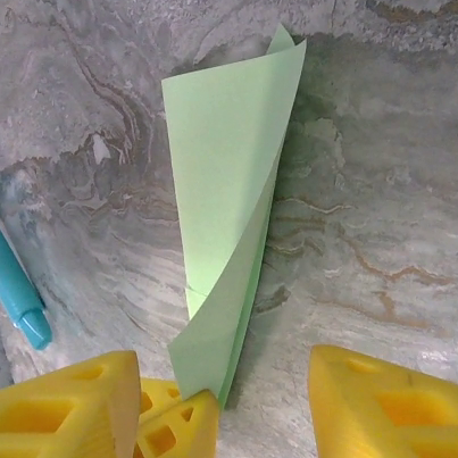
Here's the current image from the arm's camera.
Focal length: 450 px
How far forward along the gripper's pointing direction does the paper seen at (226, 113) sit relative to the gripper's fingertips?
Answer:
10.3 centimetres.
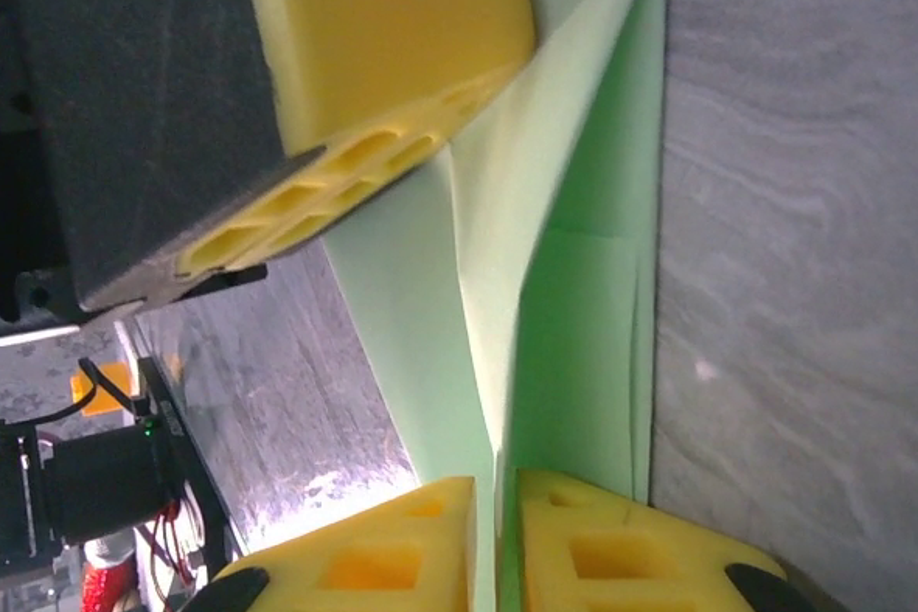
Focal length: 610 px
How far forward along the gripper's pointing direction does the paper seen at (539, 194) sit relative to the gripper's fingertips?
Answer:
1.4 centimetres.
